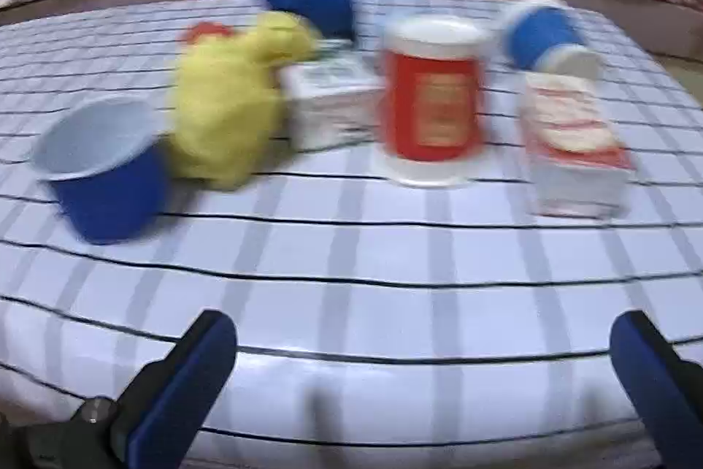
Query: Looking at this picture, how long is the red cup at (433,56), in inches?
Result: I'd put the red cup at (433,56) at 3.6in.
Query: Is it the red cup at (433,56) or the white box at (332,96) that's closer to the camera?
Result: The red cup.
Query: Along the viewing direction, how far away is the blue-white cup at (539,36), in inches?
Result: I'd say 12.5in.
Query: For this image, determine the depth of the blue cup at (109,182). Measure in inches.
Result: The camera is 6.7in from the blue cup at (109,182).
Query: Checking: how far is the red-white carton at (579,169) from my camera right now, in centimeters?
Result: 21.1cm from the camera.
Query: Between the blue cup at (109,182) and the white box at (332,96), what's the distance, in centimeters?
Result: I'd say 13.1cm.
